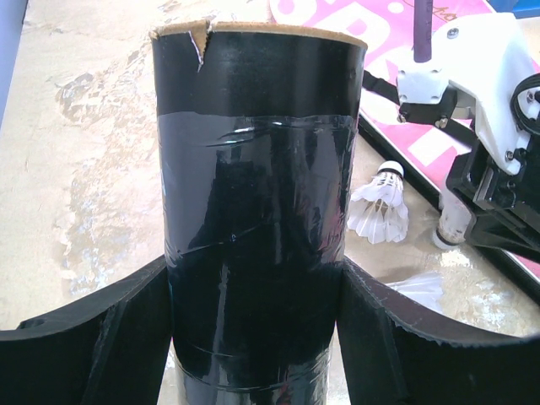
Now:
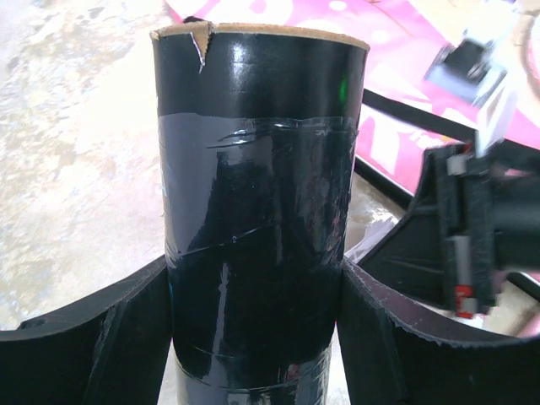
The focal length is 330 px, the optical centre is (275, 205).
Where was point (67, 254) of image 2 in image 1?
[145, 226]
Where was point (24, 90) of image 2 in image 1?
[138, 79]
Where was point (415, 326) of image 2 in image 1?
on the gripper
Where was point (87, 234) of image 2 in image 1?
hidden
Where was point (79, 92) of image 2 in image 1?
hidden
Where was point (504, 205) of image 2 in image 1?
out of view
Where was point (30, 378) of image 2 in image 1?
on the gripper
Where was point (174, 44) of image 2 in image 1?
on the gripper
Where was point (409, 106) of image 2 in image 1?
hidden
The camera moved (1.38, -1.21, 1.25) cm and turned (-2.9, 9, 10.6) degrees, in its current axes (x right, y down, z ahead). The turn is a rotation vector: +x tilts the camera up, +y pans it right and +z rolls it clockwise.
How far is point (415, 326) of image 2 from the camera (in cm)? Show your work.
In image 1: it moves with the camera, so can't triangulate
Estimated depth ≈ 7.2 cm
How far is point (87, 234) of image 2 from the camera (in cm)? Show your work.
In image 1: hidden, so can't triangulate
Estimated depth ≈ 33.0 cm
